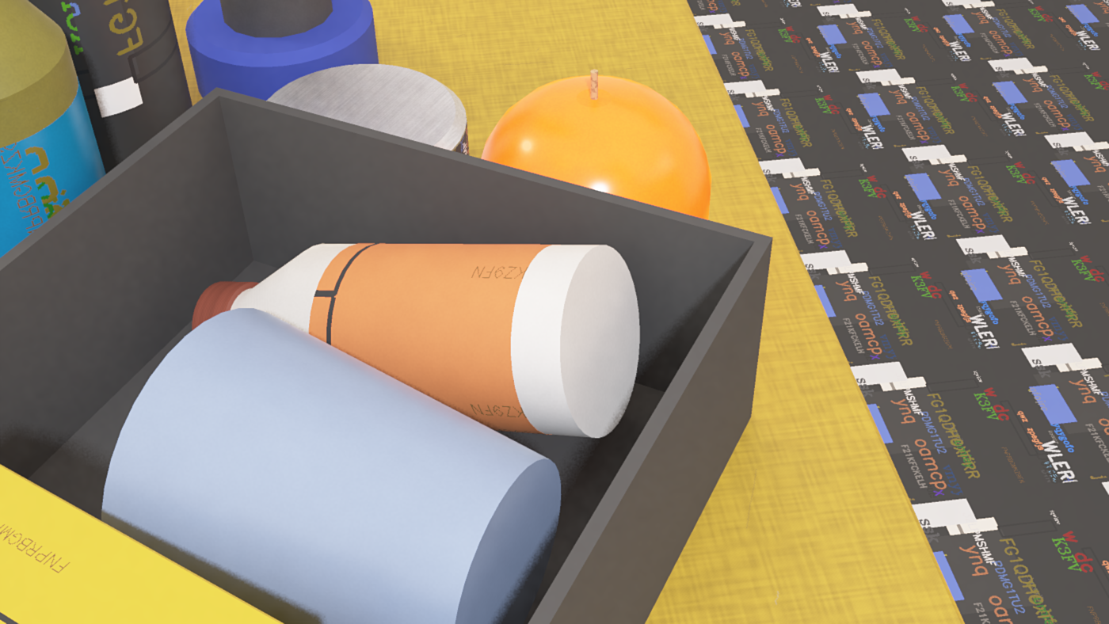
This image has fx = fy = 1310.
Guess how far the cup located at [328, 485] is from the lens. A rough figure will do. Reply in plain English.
Seen from the camera, the cup located at [328, 485] lies at a depth of 12 inches.
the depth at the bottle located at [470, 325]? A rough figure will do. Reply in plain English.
From the viewpoint of this photo, the bottle located at [470, 325] is 14 inches away.
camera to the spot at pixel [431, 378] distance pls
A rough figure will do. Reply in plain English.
The spot at pixel [431, 378] is at a depth of 15 inches.
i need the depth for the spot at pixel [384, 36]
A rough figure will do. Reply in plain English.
The camera sees the spot at pixel [384, 36] at a depth of 25 inches.
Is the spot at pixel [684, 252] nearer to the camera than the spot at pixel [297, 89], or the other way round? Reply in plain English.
Of the spot at pixel [297, 89] and the spot at pixel [684, 252], the lower depth value goes to the spot at pixel [684, 252].
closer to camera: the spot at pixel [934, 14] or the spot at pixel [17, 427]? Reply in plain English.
In this photo, of the spot at pixel [934, 14] and the spot at pixel [17, 427], the one closer to the camera is the spot at pixel [17, 427].
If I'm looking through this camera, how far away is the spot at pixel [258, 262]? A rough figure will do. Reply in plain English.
Relative to the camera, the spot at pixel [258, 262] sits at a depth of 19 inches.
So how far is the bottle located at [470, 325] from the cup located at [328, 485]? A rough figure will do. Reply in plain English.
The 3D distance between the bottle located at [470, 325] and the cup located at [328, 485] comes to 3 inches.
